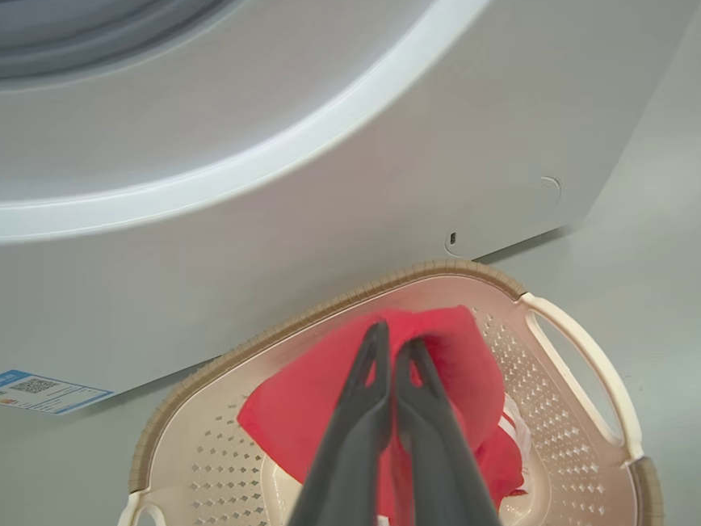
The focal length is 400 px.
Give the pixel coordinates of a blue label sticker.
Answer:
(30, 390)

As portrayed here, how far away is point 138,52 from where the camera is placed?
0.170 m

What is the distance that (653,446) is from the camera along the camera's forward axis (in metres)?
0.323

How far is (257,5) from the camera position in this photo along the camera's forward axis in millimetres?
166

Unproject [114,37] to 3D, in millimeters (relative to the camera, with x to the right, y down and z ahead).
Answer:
(-94, -90, 168)

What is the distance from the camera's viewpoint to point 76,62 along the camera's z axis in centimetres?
16.9

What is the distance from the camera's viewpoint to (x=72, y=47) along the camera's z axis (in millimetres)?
167

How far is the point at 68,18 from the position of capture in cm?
16.1

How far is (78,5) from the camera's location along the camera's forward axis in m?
0.159

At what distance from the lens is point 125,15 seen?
0.165m
